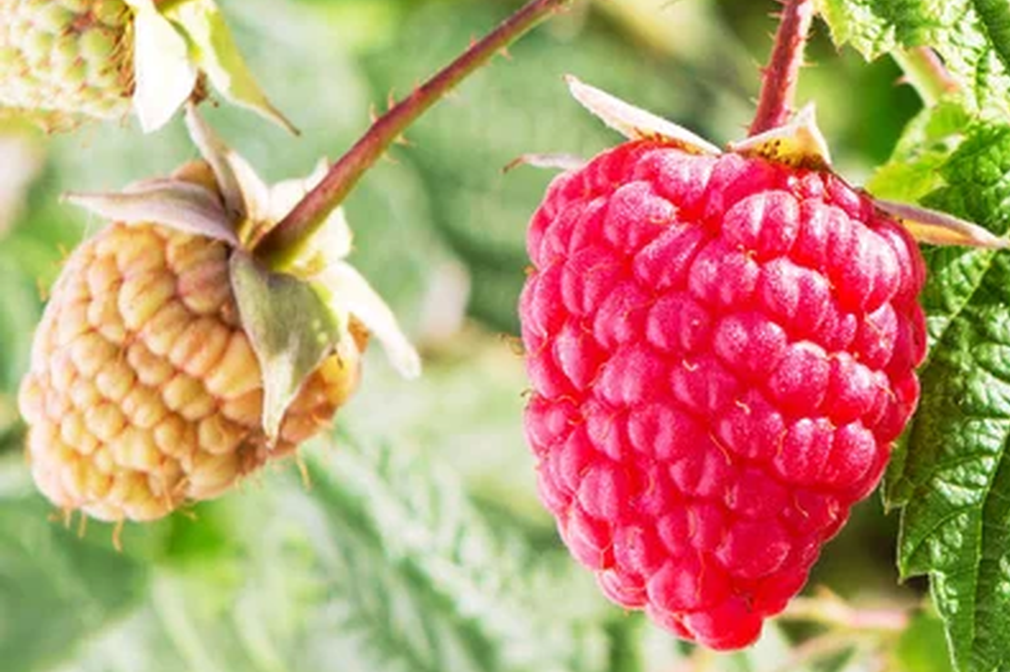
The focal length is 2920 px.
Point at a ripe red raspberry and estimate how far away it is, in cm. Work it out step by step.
Location: (712, 376)
Edge pixels: (701, 642), (727, 157)
Size in pixels = √((727 − 701)² + (642 − 157)²) = 486 px
True size ≈ 2.4 cm
Depth = focal length × true size ÷ size in pixels = 2920 × 2.4 ÷ 486 = 14.4 cm
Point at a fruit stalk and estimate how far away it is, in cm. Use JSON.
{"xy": [410, 116], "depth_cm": 14.5}
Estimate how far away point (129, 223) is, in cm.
15.2
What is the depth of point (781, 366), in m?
0.140
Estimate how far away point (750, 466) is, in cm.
14.1
